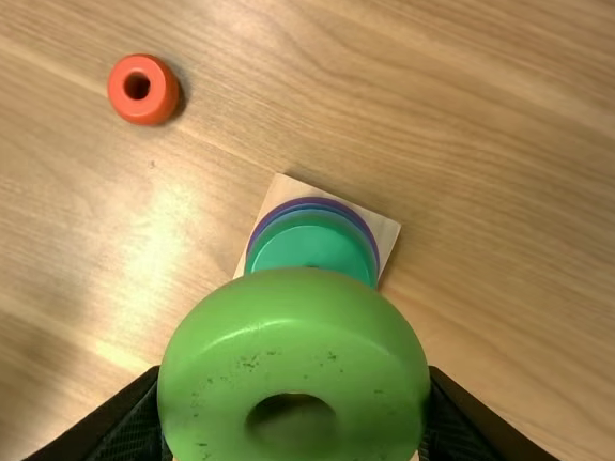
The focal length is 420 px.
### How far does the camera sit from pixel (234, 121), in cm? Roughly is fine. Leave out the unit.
27

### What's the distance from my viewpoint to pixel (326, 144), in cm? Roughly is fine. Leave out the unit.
27

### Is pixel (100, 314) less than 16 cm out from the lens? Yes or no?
no

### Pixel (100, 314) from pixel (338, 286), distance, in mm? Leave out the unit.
257

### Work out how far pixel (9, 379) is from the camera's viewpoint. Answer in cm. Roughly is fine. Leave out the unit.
29

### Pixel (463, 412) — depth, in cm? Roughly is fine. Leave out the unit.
7

